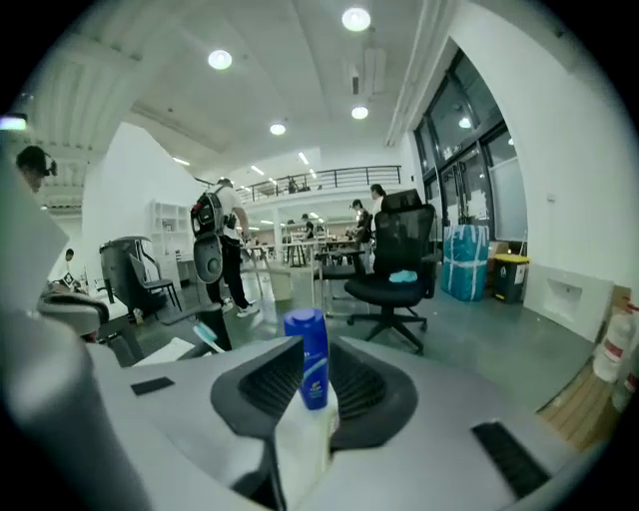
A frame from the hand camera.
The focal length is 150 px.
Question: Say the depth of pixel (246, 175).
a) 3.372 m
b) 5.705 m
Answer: b

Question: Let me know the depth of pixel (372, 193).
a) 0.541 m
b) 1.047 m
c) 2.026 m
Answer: c

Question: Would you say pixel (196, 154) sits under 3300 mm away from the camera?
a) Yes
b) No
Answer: b

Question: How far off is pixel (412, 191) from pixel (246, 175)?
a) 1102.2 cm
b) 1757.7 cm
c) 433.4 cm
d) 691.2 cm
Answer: d

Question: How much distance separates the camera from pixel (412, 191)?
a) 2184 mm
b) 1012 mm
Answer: b

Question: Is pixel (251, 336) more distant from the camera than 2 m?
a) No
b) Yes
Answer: a

